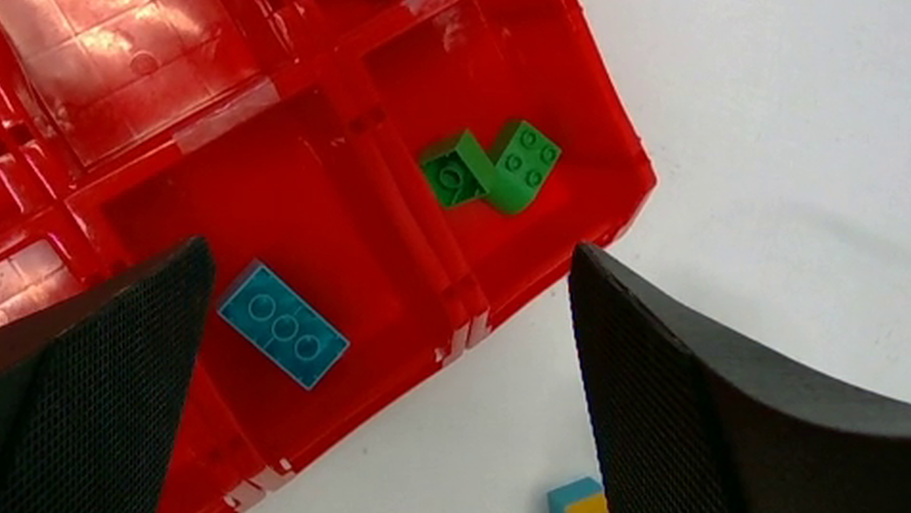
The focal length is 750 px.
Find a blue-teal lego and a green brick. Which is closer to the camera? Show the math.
Blue-teal lego: at (263, 309), depth ≈ 36.8 cm
Green brick: at (523, 152), depth ≈ 41.3 cm
Compare the depths: 36.8 < 41.3
Closer: blue-teal lego
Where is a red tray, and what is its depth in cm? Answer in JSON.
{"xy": [110, 33], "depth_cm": 35.7}
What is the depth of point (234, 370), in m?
0.38
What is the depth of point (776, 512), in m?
0.06
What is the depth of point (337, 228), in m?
0.40
